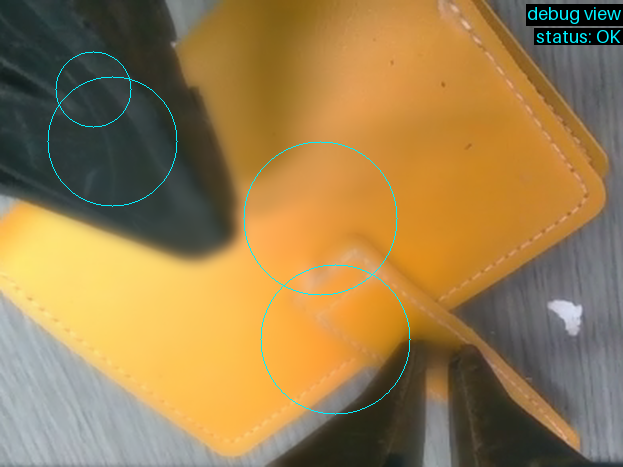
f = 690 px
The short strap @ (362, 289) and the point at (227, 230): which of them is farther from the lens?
the short strap @ (362, 289)
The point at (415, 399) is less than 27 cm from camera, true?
yes
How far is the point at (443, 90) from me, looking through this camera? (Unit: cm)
about 11.6 cm
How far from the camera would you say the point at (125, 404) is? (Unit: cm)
about 18.8 cm
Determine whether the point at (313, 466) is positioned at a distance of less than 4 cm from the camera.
no
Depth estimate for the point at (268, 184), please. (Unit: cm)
about 12.8 cm
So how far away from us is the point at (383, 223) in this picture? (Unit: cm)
about 12.8 cm
